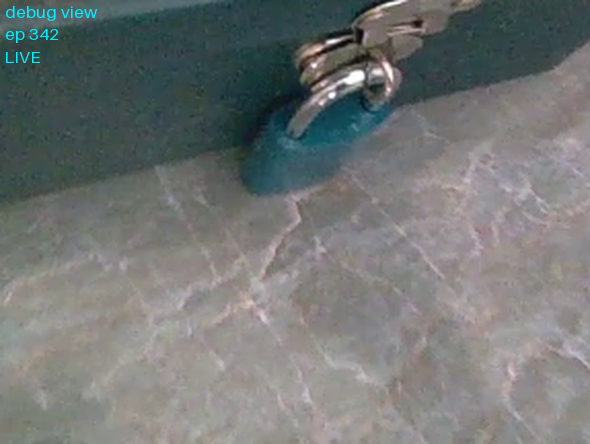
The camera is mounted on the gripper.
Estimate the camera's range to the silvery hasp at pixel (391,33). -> roughly 0.118 meters
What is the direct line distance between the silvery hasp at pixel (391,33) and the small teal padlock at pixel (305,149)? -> roughly 0.036 meters
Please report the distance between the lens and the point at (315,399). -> roughly 0.161 meters
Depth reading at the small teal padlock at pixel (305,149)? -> roughly 0.149 meters
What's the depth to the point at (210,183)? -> roughly 0.165 meters
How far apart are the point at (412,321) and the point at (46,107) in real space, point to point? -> roughly 0.092 meters
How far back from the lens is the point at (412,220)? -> roughly 0.177 meters
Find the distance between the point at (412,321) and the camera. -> roughly 0.171 meters
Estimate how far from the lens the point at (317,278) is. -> roughly 0.167 meters
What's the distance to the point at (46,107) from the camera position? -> roughly 0.109 meters
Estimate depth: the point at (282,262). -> roughly 0.166 meters
